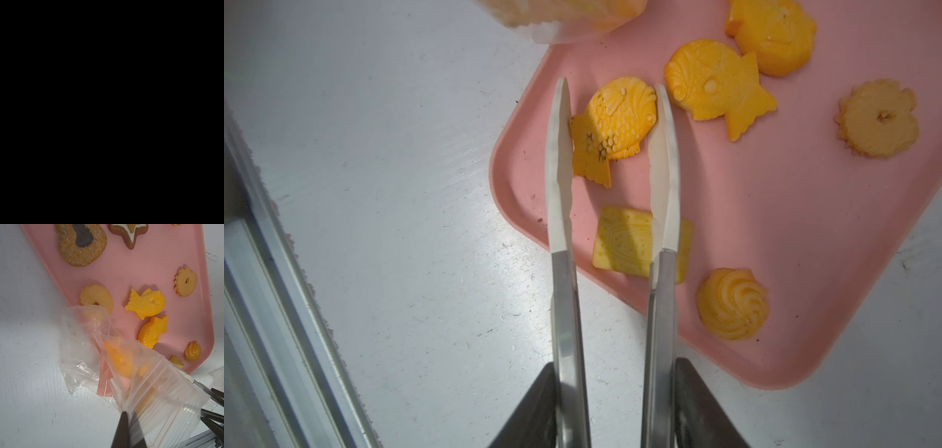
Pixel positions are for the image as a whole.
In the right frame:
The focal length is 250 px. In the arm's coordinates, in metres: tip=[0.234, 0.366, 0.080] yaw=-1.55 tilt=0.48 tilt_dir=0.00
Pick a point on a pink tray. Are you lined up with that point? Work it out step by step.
Pink tray: at (768, 233)
Where the gripper would land: (606, 320)
Error right in the image ≈ 0.097 m
Error up in the image ≈ 0.052 m
Image right, in the arm's axes = (cos(yaw), sin(yaw)) = (cos(-1.55), sin(-1.55)) = (0.021, -1.000)
Image up, in the arm's axes = (-sin(yaw), cos(yaw)) = (1.000, 0.021)
Move = error right · image right + error up · image up = 0.097 · (0.021, -1.000) + 0.052 · (1.000, 0.021) = (0.054, -0.096) m
Target = tip + move = (0.234, 0.366) + (0.054, -0.096) = (0.288, 0.270) m
Length of the move = √(0.054² + (-0.096)²) = 0.110 m
Lined up (within 0.02 m)? 0.110 ≥ 0.02, so no
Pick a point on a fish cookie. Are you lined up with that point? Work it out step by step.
Fish cookie: at (612, 123)
Where the gripper would land: (606, 320)
Error right in the image ≈ 0.002 m
Error up in the image ≈ 0.108 m
Image right, in the arm's axes = (cos(yaw), sin(yaw)) = (cos(-1.55), sin(-1.55)) = (0.021, -1.000)
Image up, in the arm's axes = (-sin(yaw), cos(yaw)) = (1.000, 0.021)
Move = error right · image right + error up · image up = 0.002 · (0.021, -1.000) + 0.108 · (1.000, 0.021) = (0.108, 0.000) m
Target = tip + move = (0.234, 0.366) + (0.108, 0.000) = (0.342, 0.366) m
Length of the move = √(0.108² + 0.000²) = 0.108 m
Lined up (within 0.02 m)? 0.108 ≥ 0.02, so no
